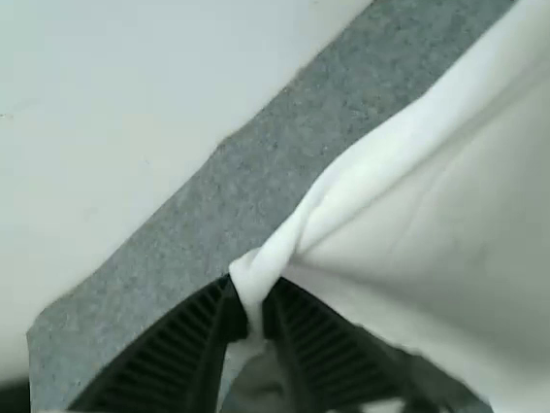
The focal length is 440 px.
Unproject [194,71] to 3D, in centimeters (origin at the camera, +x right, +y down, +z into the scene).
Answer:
(-7.6, -12.8, 41.8)

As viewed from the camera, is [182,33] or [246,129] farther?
[246,129]

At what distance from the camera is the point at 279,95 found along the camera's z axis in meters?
0.448

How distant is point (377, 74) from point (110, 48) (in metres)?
0.230

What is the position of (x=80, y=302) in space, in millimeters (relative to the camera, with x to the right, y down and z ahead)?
(-235, 116, 530)

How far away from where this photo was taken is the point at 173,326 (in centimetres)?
10.5

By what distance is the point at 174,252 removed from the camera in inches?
18.06

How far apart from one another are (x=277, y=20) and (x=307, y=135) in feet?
0.360

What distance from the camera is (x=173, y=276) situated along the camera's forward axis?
447 mm

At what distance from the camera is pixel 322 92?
16.26 inches

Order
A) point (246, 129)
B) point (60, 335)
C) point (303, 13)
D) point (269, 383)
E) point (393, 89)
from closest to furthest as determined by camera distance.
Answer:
point (269, 383), point (393, 89), point (303, 13), point (246, 129), point (60, 335)

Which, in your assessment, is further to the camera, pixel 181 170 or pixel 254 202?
pixel 181 170

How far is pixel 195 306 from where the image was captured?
4.43 inches

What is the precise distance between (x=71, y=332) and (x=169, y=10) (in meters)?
0.379

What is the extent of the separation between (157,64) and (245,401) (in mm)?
296

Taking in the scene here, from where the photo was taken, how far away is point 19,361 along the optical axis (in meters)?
0.611

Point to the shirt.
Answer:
(432, 236)

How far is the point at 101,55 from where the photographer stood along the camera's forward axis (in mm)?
376
